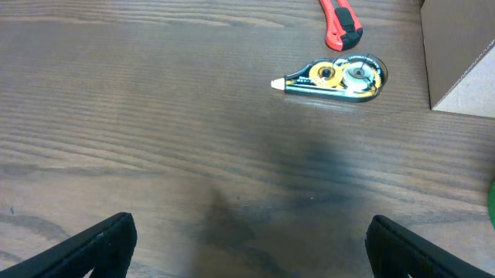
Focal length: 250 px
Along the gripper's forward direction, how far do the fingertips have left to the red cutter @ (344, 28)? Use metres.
0.227 m
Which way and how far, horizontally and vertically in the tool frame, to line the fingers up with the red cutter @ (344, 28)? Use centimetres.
right by 10.3 cm and up by 6.1 cm
